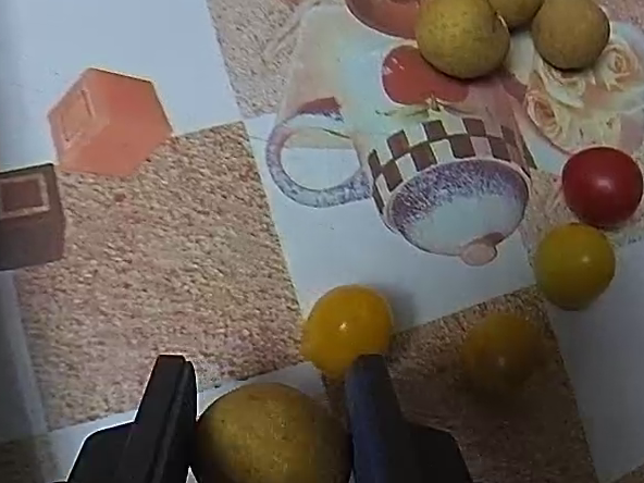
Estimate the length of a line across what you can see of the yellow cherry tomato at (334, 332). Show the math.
Actual size: about 2.2 cm
Edges: (302, 350), (388, 304)
Apparent size = sqrt((388 - 302)^2 + (350 - 304)^2) = 98 px
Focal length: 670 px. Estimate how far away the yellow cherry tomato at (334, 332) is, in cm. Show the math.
Distance from the camera = focal length * actual size / apparent size = 670 * 2.2 / 98 = 15.0 cm
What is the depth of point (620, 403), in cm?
16.6
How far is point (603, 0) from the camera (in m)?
0.21
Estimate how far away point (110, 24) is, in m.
0.18
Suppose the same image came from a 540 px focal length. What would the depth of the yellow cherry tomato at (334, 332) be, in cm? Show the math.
Distance from the camera = focal length * actual size / apparent size = 540 * 2.2 / 98 = 12.1 cm
